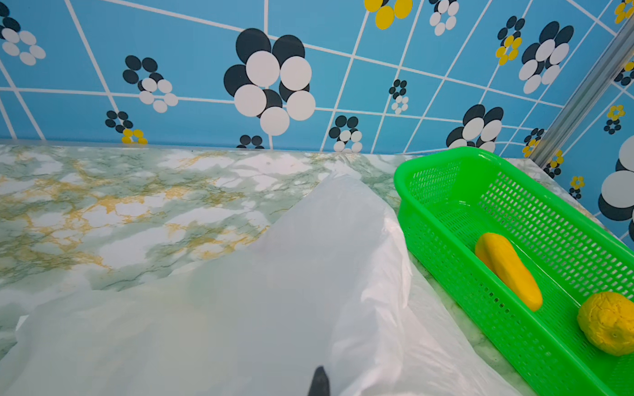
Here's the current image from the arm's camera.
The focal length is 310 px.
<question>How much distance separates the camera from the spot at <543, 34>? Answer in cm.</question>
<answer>59.9</answer>
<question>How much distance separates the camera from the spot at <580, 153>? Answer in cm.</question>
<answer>72.9</answer>
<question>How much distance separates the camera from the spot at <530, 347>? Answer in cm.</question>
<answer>31.7</answer>
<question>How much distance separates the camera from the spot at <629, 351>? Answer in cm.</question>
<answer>37.1</answer>
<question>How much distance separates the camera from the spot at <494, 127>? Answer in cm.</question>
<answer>72.8</answer>
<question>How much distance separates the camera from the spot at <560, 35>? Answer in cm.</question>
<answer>60.9</answer>
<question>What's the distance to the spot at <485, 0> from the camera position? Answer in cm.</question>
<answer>53.4</answer>
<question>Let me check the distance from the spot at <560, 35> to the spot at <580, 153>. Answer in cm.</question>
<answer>28.6</answer>
